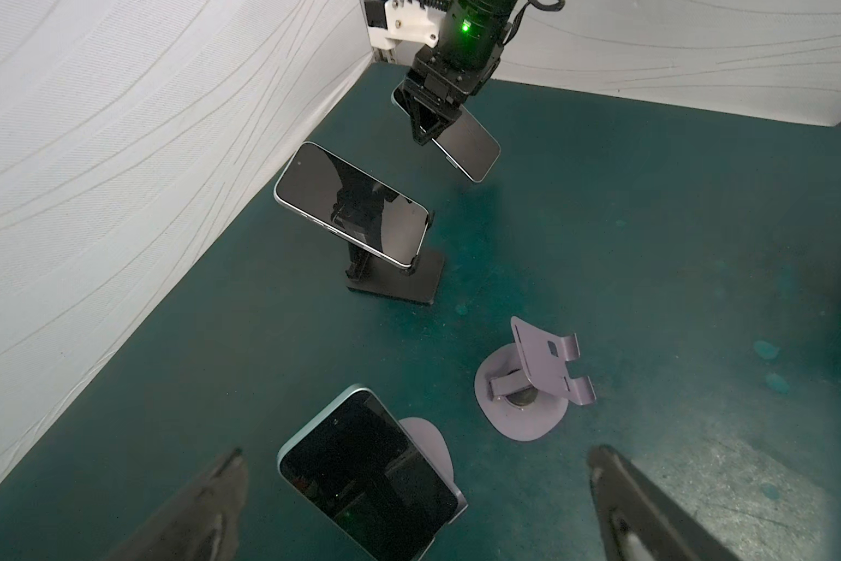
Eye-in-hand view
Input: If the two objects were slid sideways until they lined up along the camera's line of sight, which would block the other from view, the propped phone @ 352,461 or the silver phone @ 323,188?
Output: The propped phone
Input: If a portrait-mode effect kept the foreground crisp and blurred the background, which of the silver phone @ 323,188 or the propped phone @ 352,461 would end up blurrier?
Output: The silver phone
